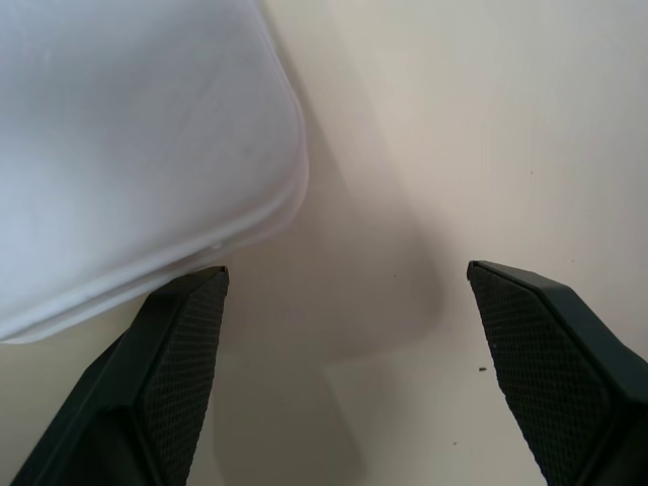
> Of point (352, 183) and point (106, 352), which sits deeper in the scene?
(A) point (352, 183) (B) point (106, 352)
(A) point (352, 183)
> In the actual world, point (157, 399) is how far from point (57, 285)?
(A) 4 centimetres (B) 9 centimetres (C) 6 centimetres (D) 2 centimetres
(A) 4 centimetres
> From where the camera stands, is point (563, 341) or point (405, 431) closer?
(A) point (563, 341) (B) point (405, 431)
(A) point (563, 341)
> Tell me how far into the scene point (157, 399) sits, measured from the camera.
(A) 3 centimetres (B) 6 centimetres
(B) 6 centimetres
